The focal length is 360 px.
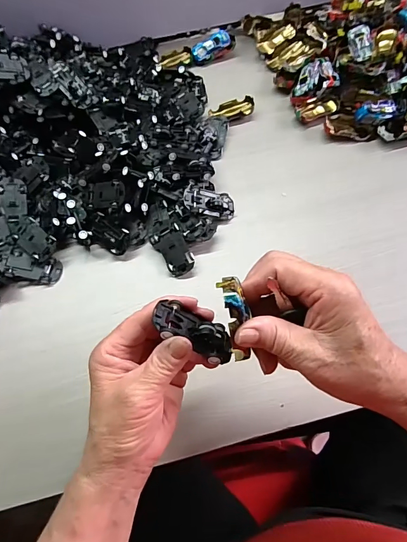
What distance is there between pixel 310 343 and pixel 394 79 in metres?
0.437

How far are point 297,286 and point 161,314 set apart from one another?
9.4 centimetres

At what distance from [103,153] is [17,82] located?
0.136 metres

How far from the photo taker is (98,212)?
0.419m

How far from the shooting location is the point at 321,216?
0.430 m

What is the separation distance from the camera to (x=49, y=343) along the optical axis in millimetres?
385

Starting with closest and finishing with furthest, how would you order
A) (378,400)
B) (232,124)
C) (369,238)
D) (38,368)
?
(378,400) → (38,368) → (369,238) → (232,124)

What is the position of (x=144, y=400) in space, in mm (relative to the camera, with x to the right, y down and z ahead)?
(-38, 85, 238)

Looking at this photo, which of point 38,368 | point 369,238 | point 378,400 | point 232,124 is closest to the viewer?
point 378,400

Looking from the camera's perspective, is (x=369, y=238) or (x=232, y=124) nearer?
(x=369, y=238)

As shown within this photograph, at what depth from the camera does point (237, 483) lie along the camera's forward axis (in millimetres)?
539

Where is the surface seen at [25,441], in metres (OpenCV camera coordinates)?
(-0.172, 0.165, 0.353)

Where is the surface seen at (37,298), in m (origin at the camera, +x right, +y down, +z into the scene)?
(-0.183, 0.031, 0.400)

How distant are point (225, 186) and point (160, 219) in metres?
0.094

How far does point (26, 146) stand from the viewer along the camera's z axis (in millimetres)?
461

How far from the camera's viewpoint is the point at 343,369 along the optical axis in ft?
0.713

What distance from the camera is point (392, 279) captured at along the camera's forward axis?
394 millimetres

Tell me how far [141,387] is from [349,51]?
1.694 ft

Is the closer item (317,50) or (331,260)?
(331,260)

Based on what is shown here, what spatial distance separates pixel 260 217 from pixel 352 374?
0.828ft

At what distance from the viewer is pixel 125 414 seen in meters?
0.237

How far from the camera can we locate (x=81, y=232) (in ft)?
1.322

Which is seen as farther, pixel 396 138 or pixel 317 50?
pixel 317 50
